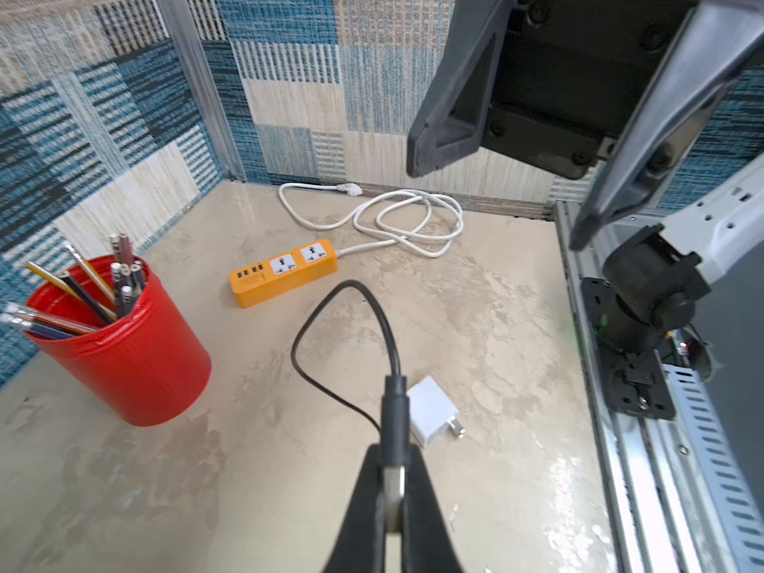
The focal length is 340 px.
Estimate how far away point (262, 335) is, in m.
0.466
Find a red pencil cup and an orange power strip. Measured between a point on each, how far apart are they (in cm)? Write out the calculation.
Red pencil cup: at (143, 364), depth: about 33.3 cm
Orange power strip: at (274, 276), depth: about 50.2 cm
Offset across the image: about 10.3 cm
Depth offset = 50.2 - 33.3 = 16.9 cm
Total distance = sqrt(offset across the image^2 + depth offset^2) = sqrt(10.3^2 + 16.9^2) = 19.8 cm
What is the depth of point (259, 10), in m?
0.581
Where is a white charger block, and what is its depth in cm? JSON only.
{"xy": [434, 412], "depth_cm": 36.1}
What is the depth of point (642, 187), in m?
0.120
